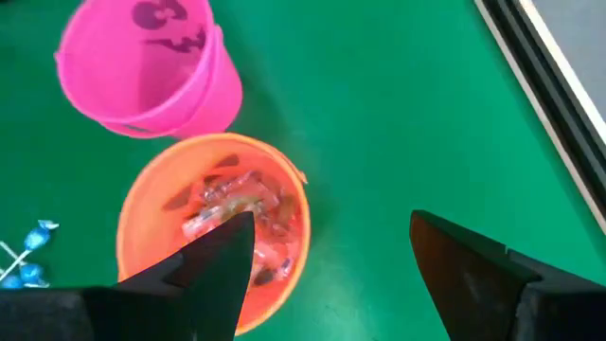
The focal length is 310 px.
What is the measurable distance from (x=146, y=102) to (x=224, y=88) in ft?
0.400

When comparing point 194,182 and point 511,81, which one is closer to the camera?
point 194,182

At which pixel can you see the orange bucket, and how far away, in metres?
(156, 220), 0.263 metres

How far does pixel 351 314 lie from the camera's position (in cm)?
30.3

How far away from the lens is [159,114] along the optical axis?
25.2 centimetres

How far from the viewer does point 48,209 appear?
1.266 feet

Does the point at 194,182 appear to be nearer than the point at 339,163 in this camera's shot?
Yes

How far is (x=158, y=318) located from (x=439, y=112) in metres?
0.334

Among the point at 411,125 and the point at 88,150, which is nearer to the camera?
the point at 411,125

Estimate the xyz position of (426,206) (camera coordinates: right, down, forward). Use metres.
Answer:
(0.121, 0.036, 0.310)

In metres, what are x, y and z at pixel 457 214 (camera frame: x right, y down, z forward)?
(0.150, 0.043, 0.304)

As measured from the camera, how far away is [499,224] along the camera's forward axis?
0.295 meters

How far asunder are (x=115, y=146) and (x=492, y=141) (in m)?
0.441

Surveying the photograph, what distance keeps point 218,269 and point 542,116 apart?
357 millimetres

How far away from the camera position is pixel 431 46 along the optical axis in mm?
342

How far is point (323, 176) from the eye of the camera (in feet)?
1.098

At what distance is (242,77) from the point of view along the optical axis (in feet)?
1.230

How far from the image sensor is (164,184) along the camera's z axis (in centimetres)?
25.7
